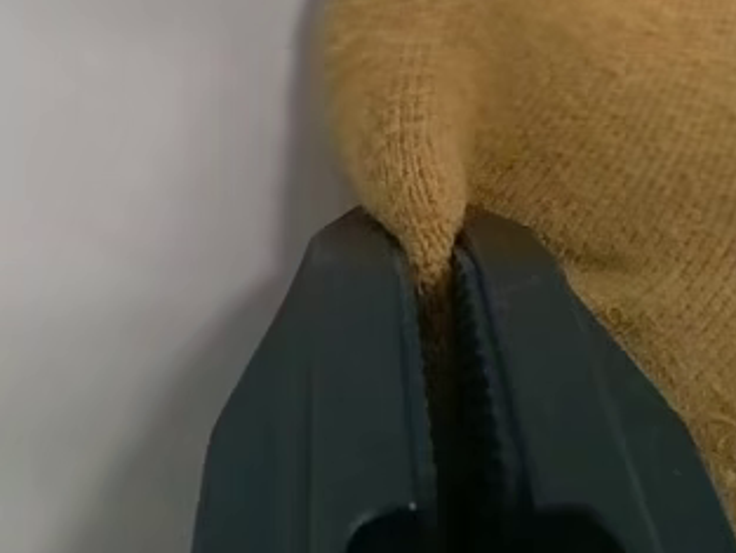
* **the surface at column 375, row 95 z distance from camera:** 3.6 inches
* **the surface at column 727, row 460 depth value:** 3.8 inches
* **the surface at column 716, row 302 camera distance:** 3.9 inches
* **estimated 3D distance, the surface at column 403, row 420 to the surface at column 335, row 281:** 0.6 inches
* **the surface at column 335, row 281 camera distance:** 3.0 inches
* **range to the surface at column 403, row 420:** 2.6 inches
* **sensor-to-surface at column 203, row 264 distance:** 3.9 inches
